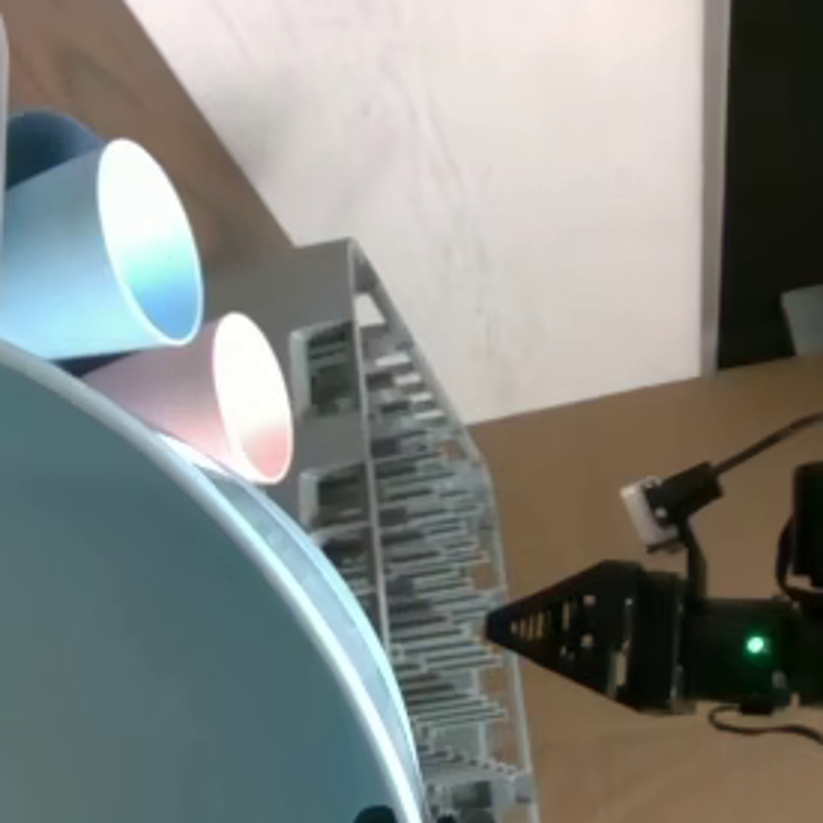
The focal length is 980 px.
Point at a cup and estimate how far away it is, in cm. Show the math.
Location: (97, 297)
Opposite edges: (95, 354), (111, 142)
Size in pixels = sqrt((111 - 95)^2 + (354 - 142)^2) = 213 px
Physical size: about 7.7 cm
Distance = focal length * physical size / size in pixels = 980 * 7.7 / 213 = 35.4 cm
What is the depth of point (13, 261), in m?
0.35
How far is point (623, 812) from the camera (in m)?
1.09
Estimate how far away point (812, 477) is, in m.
0.49
